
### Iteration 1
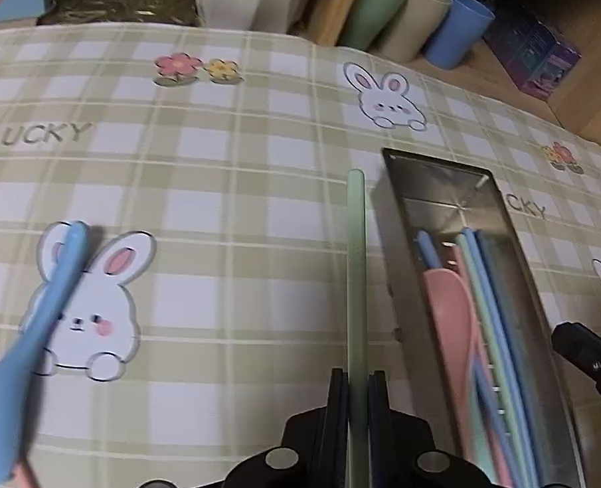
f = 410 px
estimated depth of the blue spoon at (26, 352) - 169 mm.

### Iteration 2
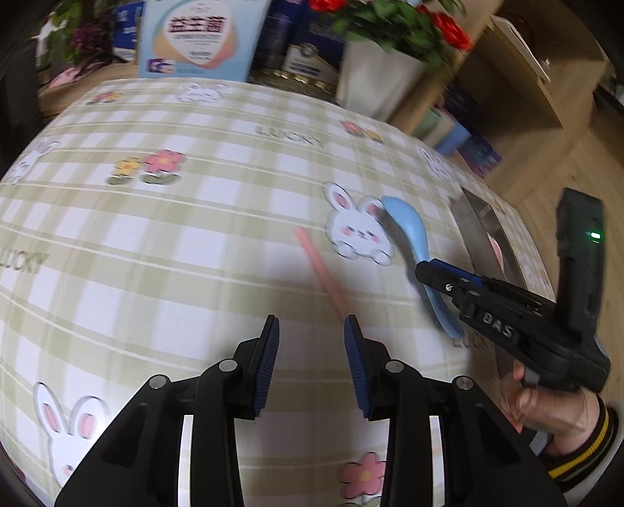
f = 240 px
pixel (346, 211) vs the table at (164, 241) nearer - The table at (164, 241).
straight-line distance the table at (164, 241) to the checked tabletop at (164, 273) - 26 mm.
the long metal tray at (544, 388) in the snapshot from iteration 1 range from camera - 209 mm.
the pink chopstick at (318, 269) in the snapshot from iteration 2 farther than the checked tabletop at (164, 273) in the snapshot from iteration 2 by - 45 mm.
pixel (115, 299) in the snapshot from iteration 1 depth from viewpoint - 207 mm.
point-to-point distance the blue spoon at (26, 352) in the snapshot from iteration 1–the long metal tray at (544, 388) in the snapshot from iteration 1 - 297 mm.
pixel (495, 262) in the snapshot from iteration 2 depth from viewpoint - 237 mm.
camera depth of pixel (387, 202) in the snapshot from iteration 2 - 207 mm.
